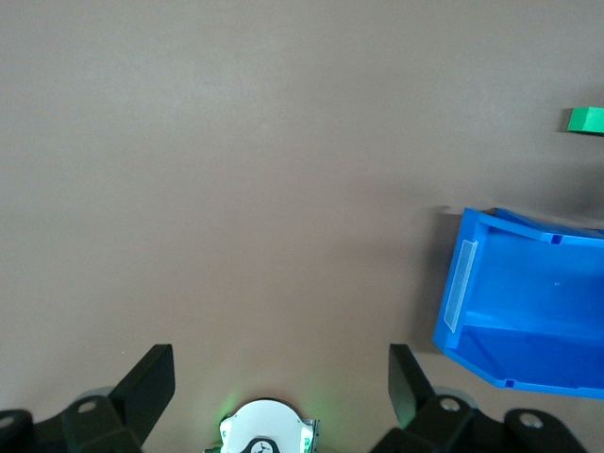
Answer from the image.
Verify: the surface at (405, 357) has smaller depth from the camera than the surface at (444, 140). True or false? true
Q: distance between the surface at (581, 81) and the green cube at (585, 119)? Tell me briefly. Approximately 61 mm.
is the surface at (21, 237) behind the green cube at (585, 119) depth-wise
True or false? true
Give the depth of the surface at (255, 416) relative to the camera. Tell me briefly. Maybe 720 mm.
